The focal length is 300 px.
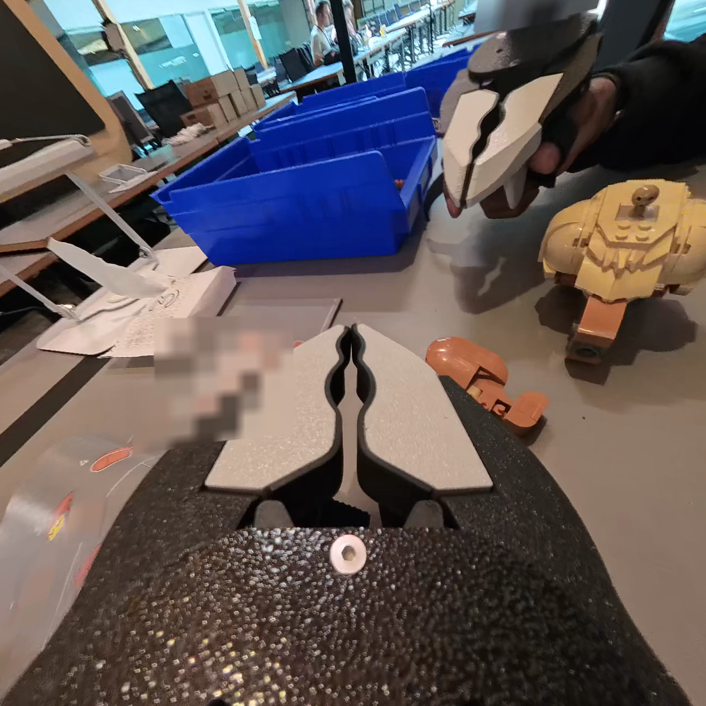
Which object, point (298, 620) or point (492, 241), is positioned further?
point (492, 241)

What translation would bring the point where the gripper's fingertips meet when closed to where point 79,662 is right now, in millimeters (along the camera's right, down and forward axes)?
(-35, 51, -104)

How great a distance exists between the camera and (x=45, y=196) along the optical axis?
1754mm

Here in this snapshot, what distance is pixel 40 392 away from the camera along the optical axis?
1.034ft

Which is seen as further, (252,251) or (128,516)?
(252,251)

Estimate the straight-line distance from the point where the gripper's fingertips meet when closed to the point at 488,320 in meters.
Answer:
0.133

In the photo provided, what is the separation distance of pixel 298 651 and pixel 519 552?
0.040 metres

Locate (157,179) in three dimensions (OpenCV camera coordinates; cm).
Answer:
(-102.9, -90.9, 155.6)

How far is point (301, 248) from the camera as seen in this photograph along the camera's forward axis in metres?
0.344

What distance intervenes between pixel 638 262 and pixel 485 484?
161 mm

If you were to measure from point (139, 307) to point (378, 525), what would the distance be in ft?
1.299

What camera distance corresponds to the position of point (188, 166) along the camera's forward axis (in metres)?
1.875

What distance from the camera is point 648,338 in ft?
0.602

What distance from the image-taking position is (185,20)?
4.945 m

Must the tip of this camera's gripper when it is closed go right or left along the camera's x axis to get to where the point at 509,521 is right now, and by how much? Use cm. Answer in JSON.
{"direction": "right", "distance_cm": 3.1}

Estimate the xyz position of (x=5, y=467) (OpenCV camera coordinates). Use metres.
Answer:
(-0.295, 0.098, 0.252)

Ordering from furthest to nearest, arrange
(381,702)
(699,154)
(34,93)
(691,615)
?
(34,93) → (699,154) → (691,615) → (381,702)

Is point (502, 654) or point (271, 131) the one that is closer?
point (502, 654)

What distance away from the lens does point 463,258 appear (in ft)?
0.936

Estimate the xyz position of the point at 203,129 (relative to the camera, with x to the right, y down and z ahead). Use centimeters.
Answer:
(-108.3, -161.9, 214.7)

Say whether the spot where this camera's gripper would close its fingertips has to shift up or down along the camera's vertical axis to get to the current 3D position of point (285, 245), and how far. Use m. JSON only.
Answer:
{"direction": "up", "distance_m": 0.115}

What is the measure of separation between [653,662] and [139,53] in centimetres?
764.3

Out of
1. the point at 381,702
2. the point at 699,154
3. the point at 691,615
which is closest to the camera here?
the point at 381,702

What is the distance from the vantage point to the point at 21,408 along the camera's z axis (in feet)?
1.004

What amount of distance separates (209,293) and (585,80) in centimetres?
33.7

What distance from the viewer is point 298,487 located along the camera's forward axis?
0.066m

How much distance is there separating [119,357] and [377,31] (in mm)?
6843
